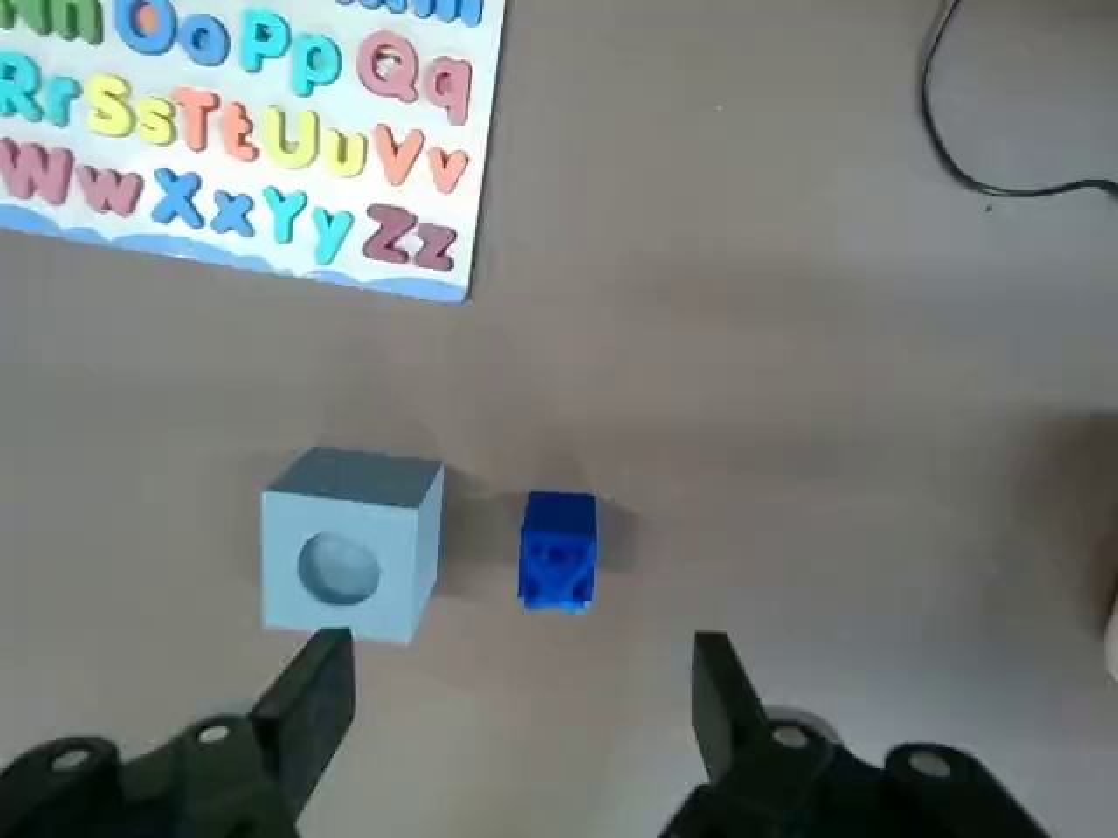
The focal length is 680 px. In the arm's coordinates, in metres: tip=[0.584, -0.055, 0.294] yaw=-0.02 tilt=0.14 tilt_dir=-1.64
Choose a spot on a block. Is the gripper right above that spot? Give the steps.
Block: pixel (561, 522)
Spot straight below the gripper: (560, 386)
Offset right in the image ≈ 0.002 m
Offset up in the image ≈ -0.077 m
Image right, in the arm's axes = (cos(yaw), sin(yaw)) = (cos(-0.02), sin(-0.02)) = (1.000, -0.020)
Image up, in the arm's axes = (-sin(yaw), cos(yaw)) = (0.020, 1.000)
Move = offset right × image right + offset up × image up = 0.002 × (1.000, -0.020) + (-0.077) × (0.020, 1.000) = (0.000, -0.077) m
Goal = tip + move = (0.584, -0.055) + (0.000, -0.077) = (0.584, -0.132) m
Length of the move = √(0.000² + (-0.077)²) = 0.077 m
Lined up (within 0.02 m)? 0.077 ≥ 0.02, so no
